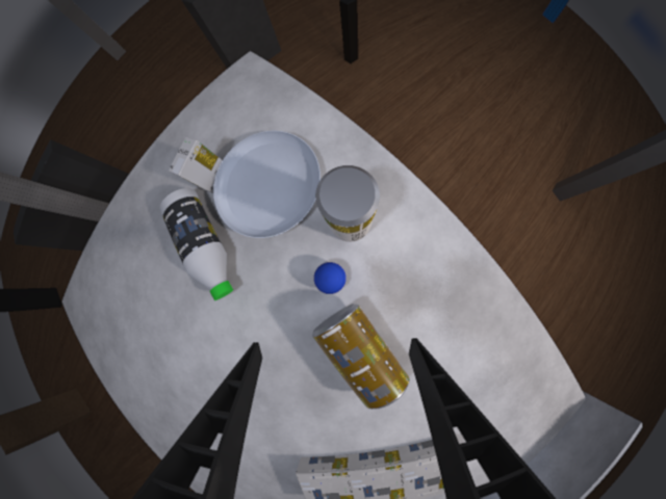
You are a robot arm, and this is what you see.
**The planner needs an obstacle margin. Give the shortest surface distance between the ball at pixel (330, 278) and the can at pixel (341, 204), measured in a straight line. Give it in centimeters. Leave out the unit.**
3

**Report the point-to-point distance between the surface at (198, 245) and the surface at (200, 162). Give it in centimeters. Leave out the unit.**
11

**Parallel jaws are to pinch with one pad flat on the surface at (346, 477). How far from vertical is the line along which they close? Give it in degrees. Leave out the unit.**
1

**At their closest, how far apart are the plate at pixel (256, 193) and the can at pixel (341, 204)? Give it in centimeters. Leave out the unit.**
2

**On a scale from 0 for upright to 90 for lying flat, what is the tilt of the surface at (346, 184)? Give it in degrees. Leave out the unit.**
90

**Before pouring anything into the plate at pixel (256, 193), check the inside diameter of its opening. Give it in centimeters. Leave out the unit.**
15

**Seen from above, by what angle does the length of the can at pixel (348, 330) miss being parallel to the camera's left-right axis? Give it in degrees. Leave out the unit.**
55

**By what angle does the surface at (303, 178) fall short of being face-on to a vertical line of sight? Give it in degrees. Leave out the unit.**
0

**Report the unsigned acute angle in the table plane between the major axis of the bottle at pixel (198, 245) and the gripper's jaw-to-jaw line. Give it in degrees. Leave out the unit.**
58

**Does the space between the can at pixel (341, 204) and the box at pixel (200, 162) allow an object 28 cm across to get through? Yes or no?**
no

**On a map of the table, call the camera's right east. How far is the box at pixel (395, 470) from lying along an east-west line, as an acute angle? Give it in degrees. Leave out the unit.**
10

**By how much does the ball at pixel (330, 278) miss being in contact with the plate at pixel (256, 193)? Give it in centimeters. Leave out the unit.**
6

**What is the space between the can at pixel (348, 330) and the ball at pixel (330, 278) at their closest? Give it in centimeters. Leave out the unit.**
2

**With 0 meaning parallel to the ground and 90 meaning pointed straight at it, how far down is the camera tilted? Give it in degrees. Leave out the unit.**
84

